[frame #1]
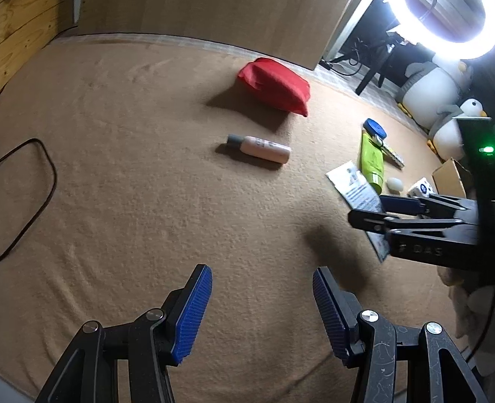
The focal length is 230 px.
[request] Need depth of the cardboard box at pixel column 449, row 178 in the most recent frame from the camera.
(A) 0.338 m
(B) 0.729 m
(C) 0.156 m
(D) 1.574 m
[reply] A
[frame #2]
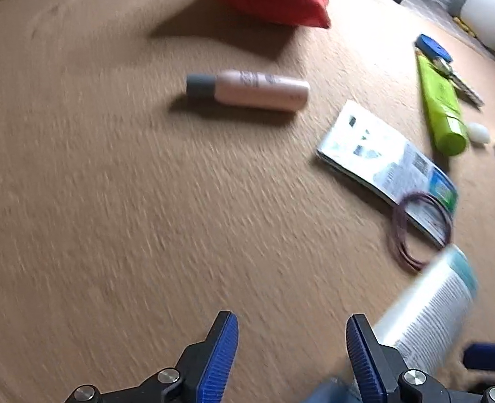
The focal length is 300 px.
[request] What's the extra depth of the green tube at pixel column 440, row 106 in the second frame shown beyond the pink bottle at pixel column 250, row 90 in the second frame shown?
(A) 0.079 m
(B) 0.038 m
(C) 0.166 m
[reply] B
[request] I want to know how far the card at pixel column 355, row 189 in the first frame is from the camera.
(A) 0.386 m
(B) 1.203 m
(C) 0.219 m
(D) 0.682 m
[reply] C
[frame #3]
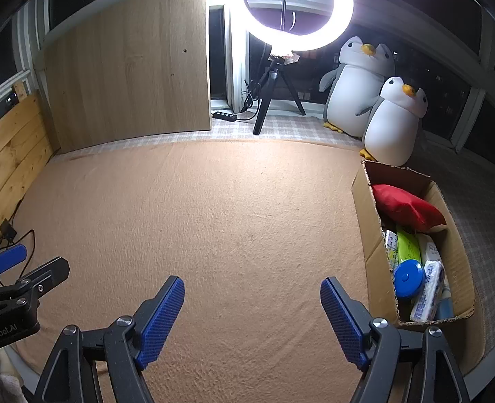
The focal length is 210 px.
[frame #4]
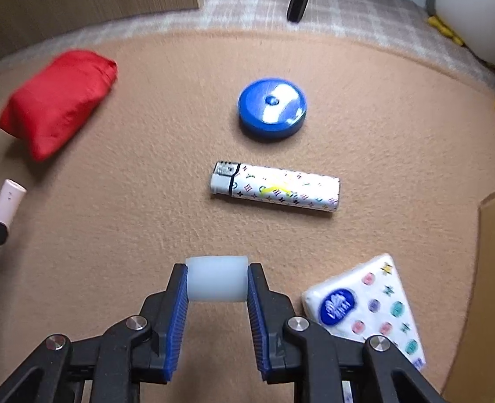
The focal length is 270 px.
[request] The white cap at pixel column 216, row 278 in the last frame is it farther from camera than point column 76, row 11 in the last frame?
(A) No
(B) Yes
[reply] A
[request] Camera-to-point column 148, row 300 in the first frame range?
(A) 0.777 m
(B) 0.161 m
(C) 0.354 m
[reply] B
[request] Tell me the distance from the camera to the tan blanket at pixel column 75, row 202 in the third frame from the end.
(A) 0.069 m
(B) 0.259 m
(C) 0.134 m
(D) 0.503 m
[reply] C
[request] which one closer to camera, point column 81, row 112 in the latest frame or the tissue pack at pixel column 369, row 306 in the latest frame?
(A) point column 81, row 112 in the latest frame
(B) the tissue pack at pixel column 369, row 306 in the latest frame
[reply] B
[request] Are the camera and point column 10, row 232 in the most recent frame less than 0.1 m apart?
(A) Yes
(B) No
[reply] B
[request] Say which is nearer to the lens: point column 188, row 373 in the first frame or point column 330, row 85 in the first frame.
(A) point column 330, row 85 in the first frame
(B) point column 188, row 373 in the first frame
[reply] B
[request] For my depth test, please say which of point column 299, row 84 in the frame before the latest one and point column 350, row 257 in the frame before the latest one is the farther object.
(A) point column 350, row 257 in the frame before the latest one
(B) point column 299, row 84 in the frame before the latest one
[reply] B
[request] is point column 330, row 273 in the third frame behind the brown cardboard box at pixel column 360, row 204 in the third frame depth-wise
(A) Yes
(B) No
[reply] B
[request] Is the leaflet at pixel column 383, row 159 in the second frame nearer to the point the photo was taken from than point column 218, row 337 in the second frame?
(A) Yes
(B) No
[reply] B
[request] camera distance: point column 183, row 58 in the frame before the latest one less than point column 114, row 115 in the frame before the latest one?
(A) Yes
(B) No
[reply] A
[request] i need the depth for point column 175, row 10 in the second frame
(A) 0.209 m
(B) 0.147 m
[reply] A
